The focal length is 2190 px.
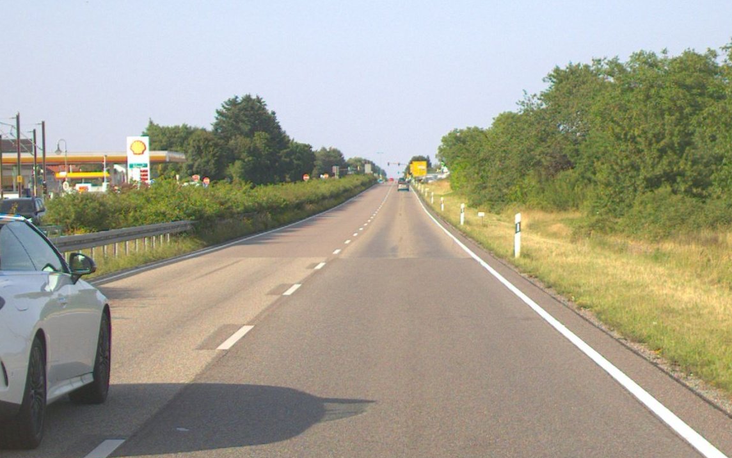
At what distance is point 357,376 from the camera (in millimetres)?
17912

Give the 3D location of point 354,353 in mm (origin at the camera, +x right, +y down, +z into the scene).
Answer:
(-110, 1142, 20296)

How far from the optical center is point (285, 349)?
21.0 metres

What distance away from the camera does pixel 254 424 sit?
47.0ft

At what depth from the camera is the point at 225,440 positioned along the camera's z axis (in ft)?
43.9

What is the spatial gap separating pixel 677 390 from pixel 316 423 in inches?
140

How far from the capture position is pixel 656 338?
76.8 ft

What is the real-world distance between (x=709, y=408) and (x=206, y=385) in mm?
4003

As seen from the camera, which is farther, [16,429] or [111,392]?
[111,392]

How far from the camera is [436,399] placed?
632 inches

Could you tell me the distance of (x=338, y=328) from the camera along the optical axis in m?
24.2

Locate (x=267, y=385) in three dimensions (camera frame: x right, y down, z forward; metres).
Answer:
(-0.77, 1.21, 17.14)

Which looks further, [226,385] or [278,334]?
[278,334]

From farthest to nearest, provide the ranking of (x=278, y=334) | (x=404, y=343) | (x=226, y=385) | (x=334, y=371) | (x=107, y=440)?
(x=278, y=334), (x=404, y=343), (x=334, y=371), (x=226, y=385), (x=107, y=440)

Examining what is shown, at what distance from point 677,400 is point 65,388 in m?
4.88

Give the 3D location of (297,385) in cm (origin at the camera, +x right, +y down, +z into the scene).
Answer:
(-54, 121, 1717)

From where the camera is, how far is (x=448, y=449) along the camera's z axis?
12.9 m

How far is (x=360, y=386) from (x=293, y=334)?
6412 mm

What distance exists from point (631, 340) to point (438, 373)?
4.58 meters

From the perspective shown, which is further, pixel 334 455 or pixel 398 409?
pixel 398 409

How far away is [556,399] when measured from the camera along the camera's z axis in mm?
16042

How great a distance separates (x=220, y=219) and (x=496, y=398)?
52.5 metres

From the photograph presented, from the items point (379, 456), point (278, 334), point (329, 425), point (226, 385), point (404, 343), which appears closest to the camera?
point (379, 456)
